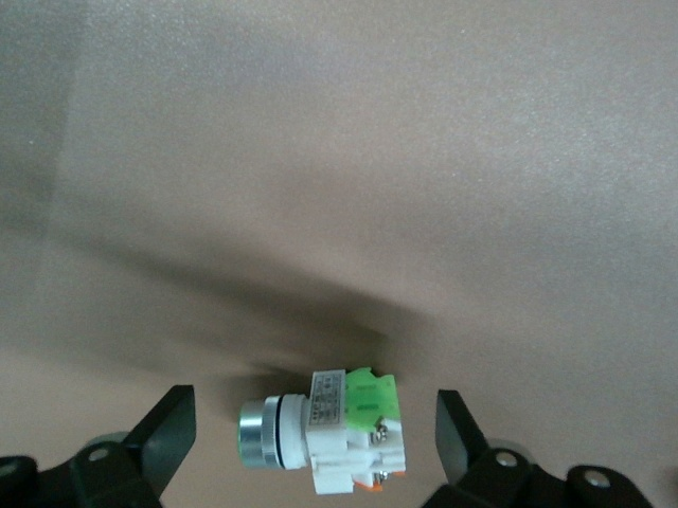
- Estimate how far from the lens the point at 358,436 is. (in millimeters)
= 137
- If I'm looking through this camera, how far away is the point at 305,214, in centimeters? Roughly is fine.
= 15
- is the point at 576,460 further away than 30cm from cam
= no
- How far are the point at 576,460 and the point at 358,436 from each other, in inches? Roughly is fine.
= 4
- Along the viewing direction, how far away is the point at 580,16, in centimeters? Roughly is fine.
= 12
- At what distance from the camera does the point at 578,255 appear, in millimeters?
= 149
